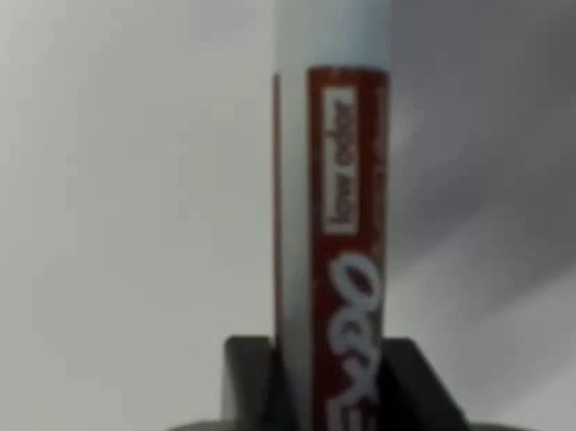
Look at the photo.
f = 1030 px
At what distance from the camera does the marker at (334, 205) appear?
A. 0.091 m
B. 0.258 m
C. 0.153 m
C.
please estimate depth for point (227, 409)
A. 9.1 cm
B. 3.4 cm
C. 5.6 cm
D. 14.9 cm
D.
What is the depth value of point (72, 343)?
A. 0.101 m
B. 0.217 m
B.
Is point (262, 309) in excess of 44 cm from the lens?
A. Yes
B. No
B.
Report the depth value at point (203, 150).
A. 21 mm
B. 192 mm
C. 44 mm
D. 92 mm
B.
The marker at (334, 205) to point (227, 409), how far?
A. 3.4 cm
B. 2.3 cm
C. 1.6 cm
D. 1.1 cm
A.
